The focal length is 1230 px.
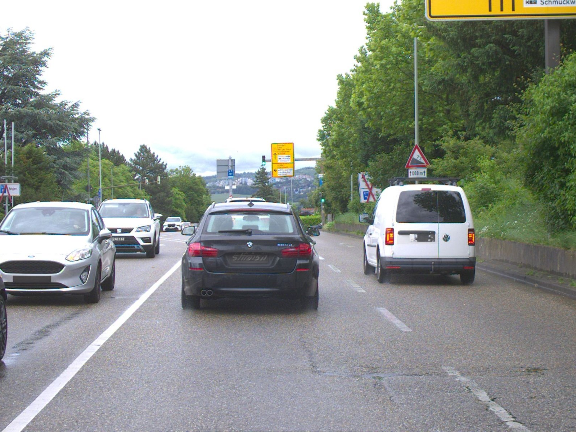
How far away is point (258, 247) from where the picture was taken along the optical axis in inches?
603

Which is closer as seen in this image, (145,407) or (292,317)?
(145,407)

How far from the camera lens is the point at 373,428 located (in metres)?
7.99

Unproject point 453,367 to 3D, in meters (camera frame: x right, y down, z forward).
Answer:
(1.46, 1.33, 10.91)

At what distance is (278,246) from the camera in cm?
1539

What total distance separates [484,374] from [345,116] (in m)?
69.1

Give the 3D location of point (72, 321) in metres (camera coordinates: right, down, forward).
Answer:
(-2.49, 1.21, 14.27)

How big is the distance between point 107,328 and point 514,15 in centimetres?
1396

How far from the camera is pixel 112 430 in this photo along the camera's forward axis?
7.90m

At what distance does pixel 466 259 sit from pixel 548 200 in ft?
20.0

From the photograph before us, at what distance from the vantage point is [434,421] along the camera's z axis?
8286mm

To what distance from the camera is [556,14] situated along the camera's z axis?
2475cm

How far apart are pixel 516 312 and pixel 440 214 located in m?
5.34

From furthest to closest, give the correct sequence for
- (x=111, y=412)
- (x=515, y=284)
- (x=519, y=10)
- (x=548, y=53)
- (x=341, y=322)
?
1. (x=548, y=53)
2. (x=519, y=10)
3. (x=515, y=284)
4. (x=341, y=322)
5. (x=111, y=412)

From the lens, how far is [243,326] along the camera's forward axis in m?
13.9

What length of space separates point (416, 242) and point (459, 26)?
26.7ft

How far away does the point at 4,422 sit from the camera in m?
8.07

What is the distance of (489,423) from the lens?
27.0 feet

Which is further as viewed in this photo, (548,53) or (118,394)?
(548,53)

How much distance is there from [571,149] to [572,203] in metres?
1.06

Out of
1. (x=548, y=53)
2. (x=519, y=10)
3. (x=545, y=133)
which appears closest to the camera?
(x=545, y=133)

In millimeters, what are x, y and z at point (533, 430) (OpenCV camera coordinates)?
(1582, 1371, 7970)

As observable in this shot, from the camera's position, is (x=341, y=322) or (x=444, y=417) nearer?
(x=444, y=417)
